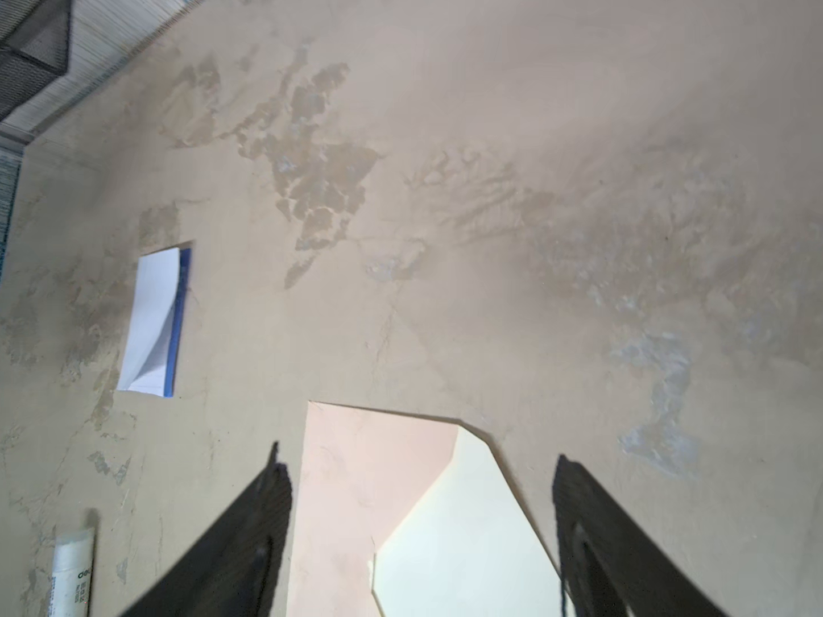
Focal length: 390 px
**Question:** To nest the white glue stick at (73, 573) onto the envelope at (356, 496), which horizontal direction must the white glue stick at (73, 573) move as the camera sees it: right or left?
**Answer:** right

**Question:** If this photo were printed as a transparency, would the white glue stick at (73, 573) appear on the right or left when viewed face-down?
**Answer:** right

